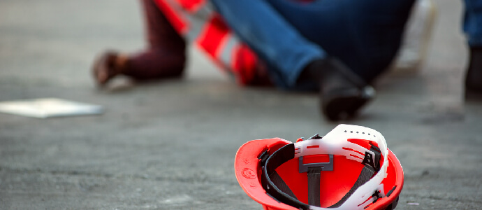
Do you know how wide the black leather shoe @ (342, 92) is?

124 millimetres

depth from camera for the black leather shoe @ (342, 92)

2108 millimetres

